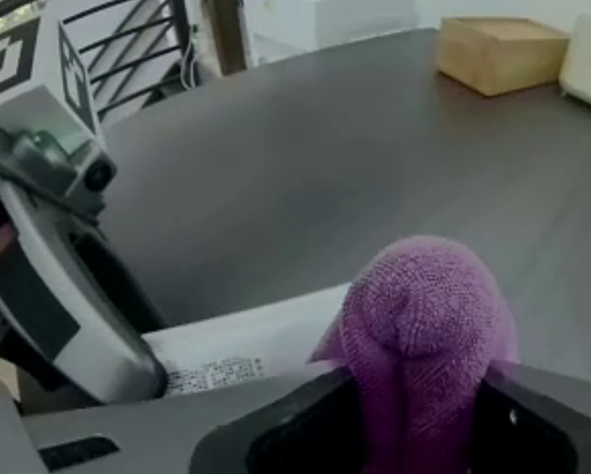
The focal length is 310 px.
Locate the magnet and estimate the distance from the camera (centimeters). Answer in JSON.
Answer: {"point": null, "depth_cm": null}
Point to the bunched purple cloth, then give the depth in centimeters. Answer in JSON.
Answer: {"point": [419, 342], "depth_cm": 7.7}
So how far away from us is the spot at pixel (334, 226) in this picture? In centimeters, please. Answer in JSON.
Answer: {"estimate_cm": 22.9}
Is the spot at pixel (269, 385) less than 22 centimeters out from the lens? Answer in JSON.
Answer: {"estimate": true}
